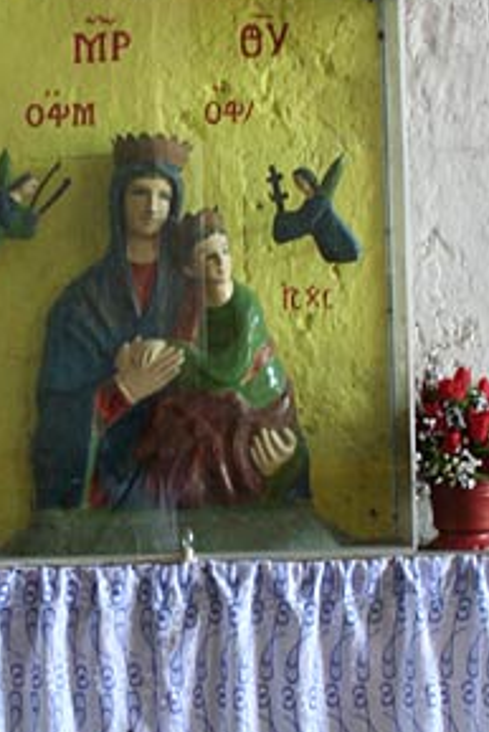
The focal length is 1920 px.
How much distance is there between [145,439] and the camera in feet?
17.5

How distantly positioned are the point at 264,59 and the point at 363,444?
111 centimetres

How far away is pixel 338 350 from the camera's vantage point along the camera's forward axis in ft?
17.7

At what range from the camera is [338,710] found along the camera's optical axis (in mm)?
5061

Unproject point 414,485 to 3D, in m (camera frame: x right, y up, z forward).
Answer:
(0.47, -0.33, 5.29)

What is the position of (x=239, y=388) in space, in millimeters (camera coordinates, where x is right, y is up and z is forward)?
(-14, -64, 5374)

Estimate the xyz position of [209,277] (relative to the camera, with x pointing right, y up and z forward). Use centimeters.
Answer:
(-10, 24, 538)

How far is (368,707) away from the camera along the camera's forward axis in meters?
5.05

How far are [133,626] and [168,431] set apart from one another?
1.91 feet

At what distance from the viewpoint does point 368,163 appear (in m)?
5.43

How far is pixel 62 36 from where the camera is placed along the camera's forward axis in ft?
17.8

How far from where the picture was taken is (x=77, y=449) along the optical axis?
534cm

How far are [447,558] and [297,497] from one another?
0.48 metres

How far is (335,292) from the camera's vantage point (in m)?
5.40

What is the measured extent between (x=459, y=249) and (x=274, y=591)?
118cm

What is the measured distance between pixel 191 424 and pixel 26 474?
0.48 metres

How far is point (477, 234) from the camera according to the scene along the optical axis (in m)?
5.58

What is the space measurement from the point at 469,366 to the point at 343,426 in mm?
446
